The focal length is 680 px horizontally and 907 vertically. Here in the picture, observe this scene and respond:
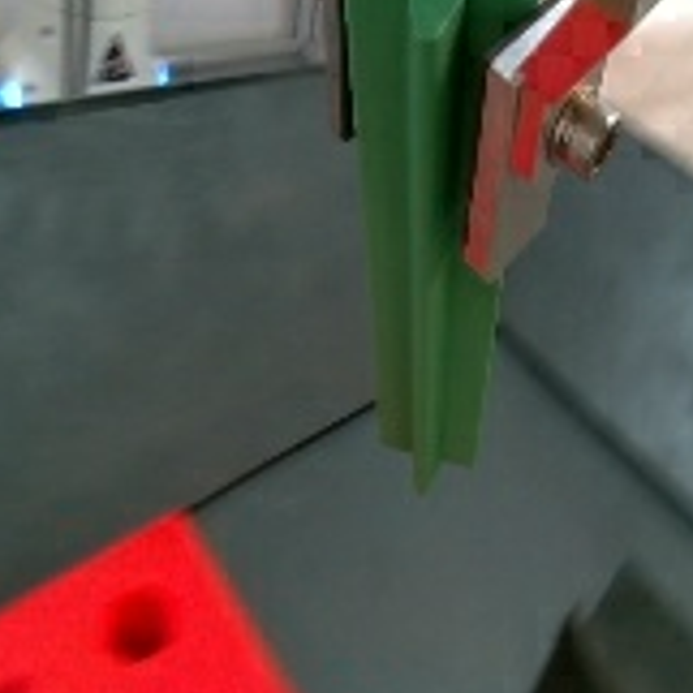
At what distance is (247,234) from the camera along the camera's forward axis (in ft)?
1.64

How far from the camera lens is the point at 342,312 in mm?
546

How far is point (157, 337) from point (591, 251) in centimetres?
41.1

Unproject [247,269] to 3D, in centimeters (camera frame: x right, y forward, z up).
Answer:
(-7.2, 49.9, 4.3)

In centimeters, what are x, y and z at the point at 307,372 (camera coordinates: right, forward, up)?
(-2.9, 52.4, -1.4)

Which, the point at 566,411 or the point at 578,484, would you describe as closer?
the point at 578,484

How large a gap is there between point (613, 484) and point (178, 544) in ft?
1.20

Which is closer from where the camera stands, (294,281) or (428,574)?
(428,574)

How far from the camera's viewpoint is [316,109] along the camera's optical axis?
545 mm

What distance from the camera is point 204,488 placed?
470 millimetres

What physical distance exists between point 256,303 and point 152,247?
8.1 centimetres

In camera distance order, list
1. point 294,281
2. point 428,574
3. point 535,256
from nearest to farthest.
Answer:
1. point 428,574
2. point 294,281
3. point 535,256

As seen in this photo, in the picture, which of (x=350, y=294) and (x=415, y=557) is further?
(x=350, y=294)

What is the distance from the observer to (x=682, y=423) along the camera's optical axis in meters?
0.57

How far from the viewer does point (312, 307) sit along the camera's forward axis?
529 millimetres

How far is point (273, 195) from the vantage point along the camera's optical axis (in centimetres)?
51.5

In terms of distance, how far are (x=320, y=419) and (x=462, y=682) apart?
0.592 feet

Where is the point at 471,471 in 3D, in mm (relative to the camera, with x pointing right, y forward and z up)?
(101, 543, -75)

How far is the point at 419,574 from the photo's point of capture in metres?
0.47

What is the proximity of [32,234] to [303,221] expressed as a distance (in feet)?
0.64

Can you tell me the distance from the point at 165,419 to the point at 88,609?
0.12 metres

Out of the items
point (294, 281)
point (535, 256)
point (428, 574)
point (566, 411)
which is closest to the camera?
point (428, 574)

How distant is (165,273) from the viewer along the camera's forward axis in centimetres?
46.2
